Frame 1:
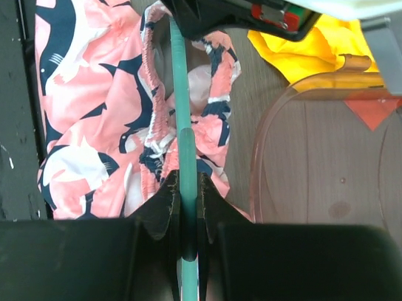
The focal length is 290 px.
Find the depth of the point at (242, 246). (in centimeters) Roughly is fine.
4 centimeters
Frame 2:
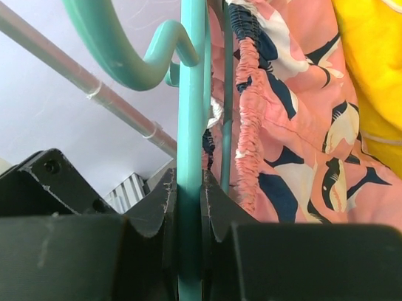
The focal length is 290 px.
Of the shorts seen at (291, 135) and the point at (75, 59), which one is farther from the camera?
the point at (75, 59)
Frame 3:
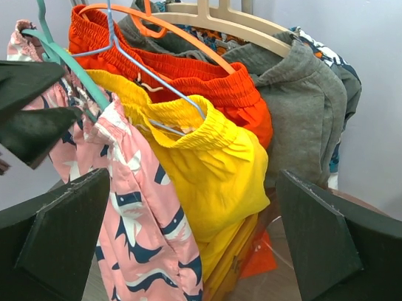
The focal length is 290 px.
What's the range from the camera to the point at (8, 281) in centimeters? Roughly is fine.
7 centimeters
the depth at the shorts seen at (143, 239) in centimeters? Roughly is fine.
34 centimeters
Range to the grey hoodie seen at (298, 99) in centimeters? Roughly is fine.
37 centimeters
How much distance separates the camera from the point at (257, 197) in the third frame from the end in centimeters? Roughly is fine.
43 centimeters
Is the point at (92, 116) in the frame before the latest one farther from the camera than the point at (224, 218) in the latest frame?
yep
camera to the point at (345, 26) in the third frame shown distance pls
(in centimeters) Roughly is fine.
45 centimeters
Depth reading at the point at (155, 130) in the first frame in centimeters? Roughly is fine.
29 centimeters
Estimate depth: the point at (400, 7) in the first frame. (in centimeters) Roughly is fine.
9 centimeters
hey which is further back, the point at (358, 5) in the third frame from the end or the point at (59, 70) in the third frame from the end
the point at (59, 70) in the third frame from the end
